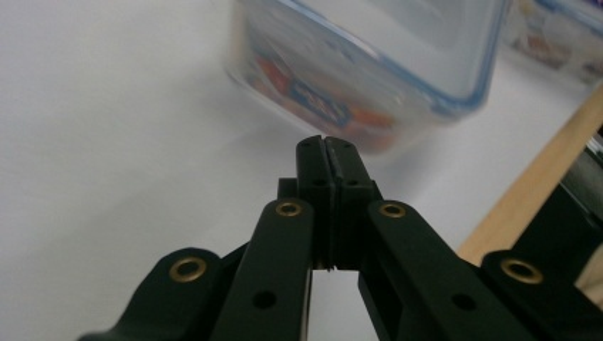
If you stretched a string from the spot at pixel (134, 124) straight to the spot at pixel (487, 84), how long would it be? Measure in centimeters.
around 16.3 cm

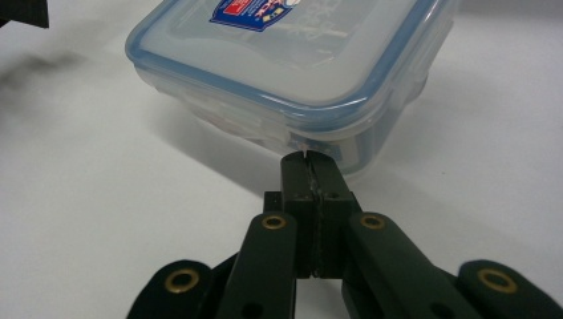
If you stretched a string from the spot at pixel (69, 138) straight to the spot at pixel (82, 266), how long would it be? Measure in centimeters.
around 9.9 cm

